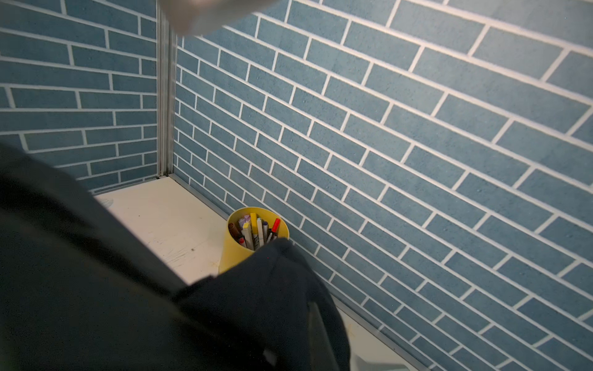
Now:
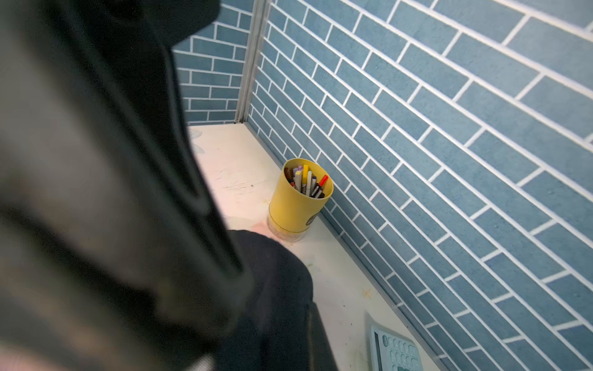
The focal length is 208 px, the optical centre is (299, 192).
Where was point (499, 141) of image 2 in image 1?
[428, 153]
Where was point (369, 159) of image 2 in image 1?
[317, 189]
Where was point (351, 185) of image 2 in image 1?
[305, 219]
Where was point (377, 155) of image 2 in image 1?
[324, 184]
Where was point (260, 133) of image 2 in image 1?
[192, 183]
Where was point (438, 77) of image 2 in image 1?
[363, 104]
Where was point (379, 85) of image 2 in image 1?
[310, 117]
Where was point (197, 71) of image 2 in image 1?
[93, 128]
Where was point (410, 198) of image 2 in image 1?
[366, 220]
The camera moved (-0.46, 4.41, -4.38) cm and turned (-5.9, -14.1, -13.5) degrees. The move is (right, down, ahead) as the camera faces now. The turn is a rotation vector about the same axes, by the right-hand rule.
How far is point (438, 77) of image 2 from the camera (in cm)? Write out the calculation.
Same point in image 1: (363, 104)
Lens distortion: small, but non-square pixels can throw off triangulation
Depth by eye ≈ 36.6 cm
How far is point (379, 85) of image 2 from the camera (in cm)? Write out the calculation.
Same point in image 1: (310, 117)
Lens distortion: small, but non-square pixels can throw off triangulation
Depth by eye ≈ 43.7 cm
